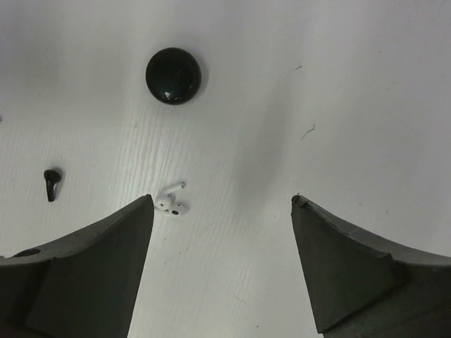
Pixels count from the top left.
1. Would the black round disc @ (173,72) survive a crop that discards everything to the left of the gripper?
no
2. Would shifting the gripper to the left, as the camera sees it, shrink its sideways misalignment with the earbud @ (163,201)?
yes
